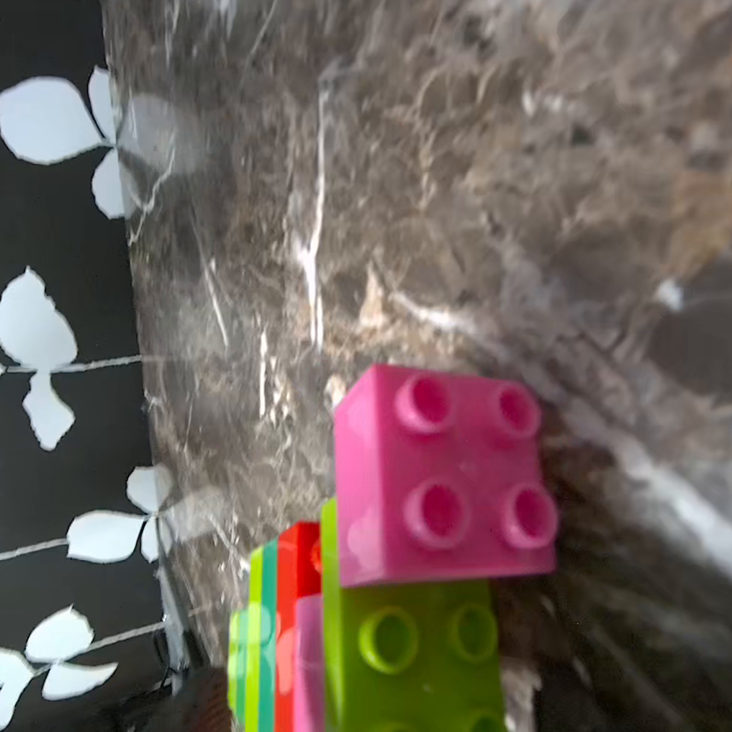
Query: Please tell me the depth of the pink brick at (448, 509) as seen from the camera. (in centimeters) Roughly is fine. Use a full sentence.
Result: From the viewpoint of this photo, the pink brick at (448, 509) is 7 cm away.
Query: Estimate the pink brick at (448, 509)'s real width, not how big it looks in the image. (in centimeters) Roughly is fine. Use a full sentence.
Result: A grasp on the pink brick at (448, 509) requires a jaw opening of about 3 cm.
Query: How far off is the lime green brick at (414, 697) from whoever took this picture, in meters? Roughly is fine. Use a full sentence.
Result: In camera coordinates, the lime green brick at (414, 697) has a depth of 0.08 m.
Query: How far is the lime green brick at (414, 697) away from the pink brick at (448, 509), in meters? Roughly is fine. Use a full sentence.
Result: The direct distance between the lime green brick at (414, 697) and the pink brick at (448, 509) works out to 0.03 m.
